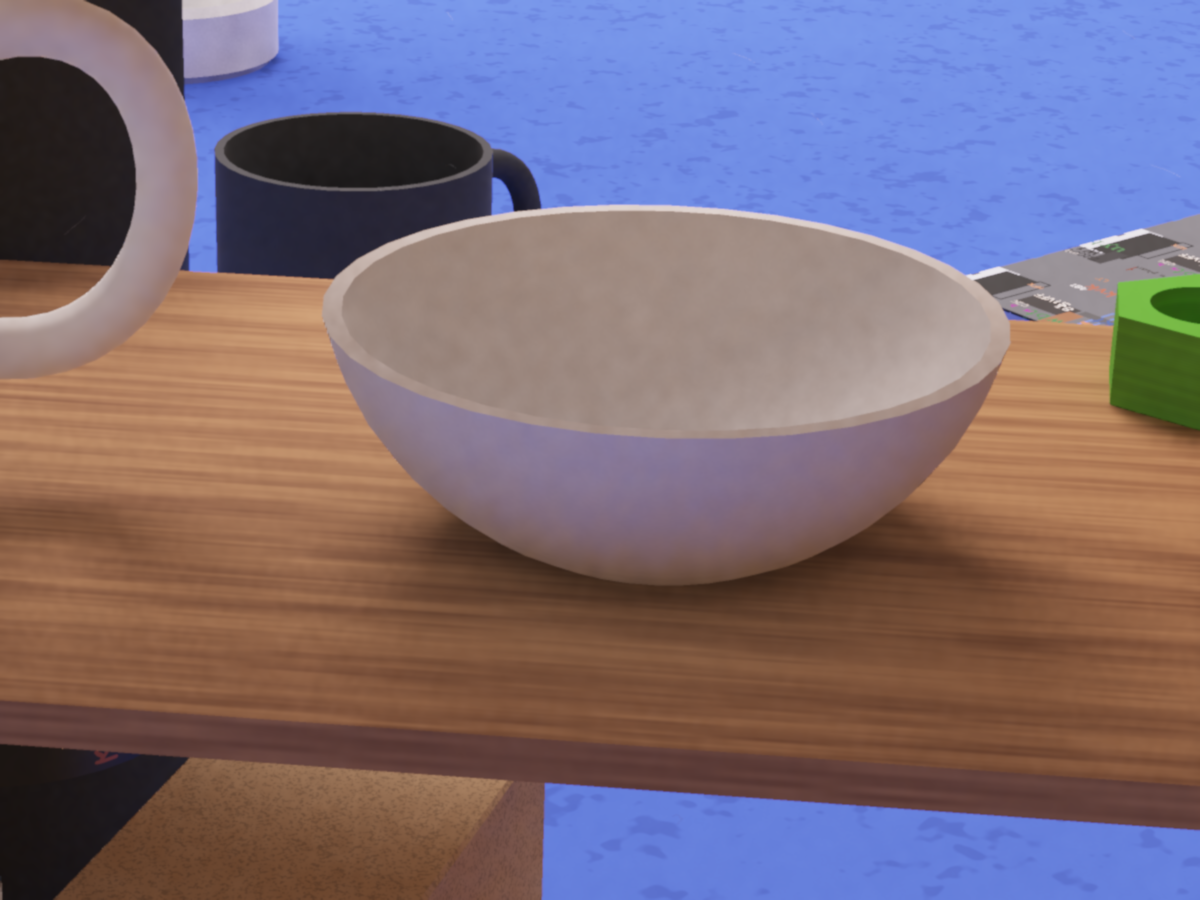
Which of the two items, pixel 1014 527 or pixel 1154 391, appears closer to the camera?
pixel 1014 527

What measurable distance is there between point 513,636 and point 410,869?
10.8 centimetres

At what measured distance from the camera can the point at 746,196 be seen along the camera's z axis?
1.179 meters

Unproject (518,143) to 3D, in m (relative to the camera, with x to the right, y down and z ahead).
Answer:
(-0.035, -0.132, 1.240)

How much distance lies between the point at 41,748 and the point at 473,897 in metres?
0.137

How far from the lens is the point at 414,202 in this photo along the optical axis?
0.885 metres

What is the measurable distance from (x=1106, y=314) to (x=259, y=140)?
0.293 meters

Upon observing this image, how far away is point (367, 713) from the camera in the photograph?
15.62 inches

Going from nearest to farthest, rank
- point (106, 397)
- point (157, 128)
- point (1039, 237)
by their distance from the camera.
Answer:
point (157, 128)
point (106, 397)
point (1039, 237)

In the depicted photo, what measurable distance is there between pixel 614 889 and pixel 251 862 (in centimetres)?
17.3

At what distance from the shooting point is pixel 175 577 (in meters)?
0.435

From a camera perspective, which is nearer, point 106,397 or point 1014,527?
point 1014,527

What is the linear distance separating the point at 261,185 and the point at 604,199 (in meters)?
0.303

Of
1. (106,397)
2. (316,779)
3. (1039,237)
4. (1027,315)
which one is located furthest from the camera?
(1039,237)

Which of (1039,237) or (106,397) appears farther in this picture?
(1039,237)

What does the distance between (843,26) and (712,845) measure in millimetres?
822

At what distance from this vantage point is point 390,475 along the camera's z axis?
47.4cm

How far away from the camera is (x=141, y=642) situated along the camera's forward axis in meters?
0.415

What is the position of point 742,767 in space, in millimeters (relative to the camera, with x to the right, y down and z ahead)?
(19, 43, 390)

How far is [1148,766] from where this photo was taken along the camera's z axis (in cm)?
38.9

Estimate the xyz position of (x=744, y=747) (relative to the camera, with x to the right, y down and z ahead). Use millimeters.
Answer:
(20, 40, 391)

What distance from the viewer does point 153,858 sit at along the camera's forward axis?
20.31 inches

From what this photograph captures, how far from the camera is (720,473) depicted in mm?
401
